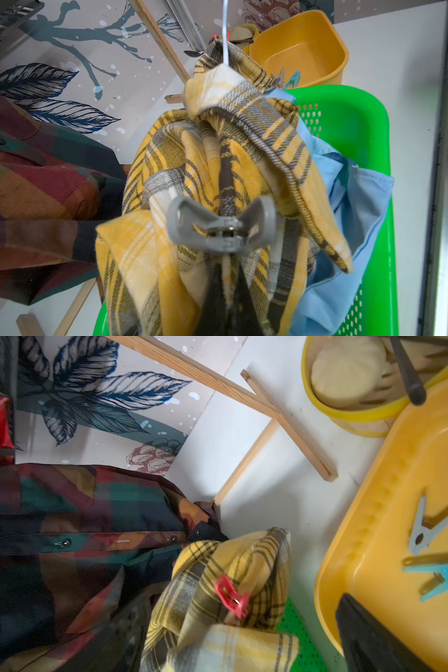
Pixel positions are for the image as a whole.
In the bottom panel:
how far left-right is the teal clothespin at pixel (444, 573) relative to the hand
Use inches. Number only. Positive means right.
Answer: 7.2
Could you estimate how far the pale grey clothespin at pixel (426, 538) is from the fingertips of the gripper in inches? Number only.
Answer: 8.0
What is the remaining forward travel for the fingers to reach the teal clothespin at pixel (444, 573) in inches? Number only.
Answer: 2.8
